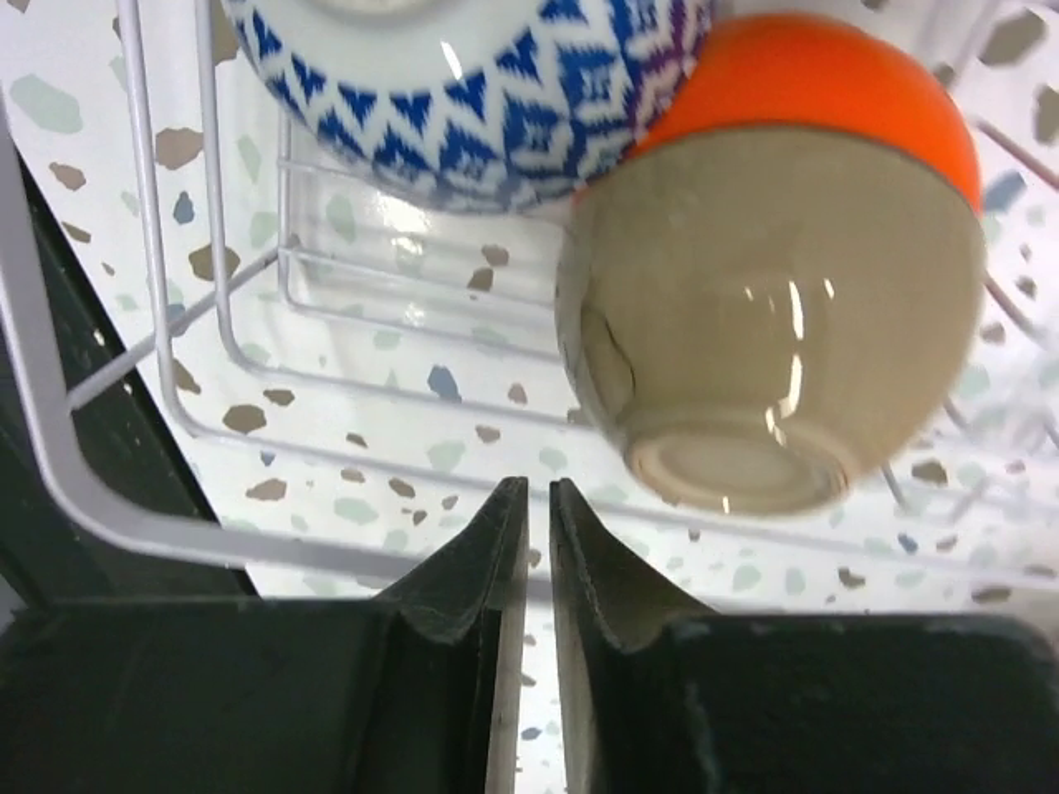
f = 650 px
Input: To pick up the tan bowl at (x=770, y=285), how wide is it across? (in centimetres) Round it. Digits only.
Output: 10
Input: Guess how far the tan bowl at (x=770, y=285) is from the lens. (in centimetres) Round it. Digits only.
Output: 13
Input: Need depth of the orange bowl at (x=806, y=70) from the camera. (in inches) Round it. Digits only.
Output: 6
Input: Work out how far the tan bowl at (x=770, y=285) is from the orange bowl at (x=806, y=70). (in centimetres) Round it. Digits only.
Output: 6
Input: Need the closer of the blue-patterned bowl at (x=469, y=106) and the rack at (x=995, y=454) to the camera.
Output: blue-patterned bowl
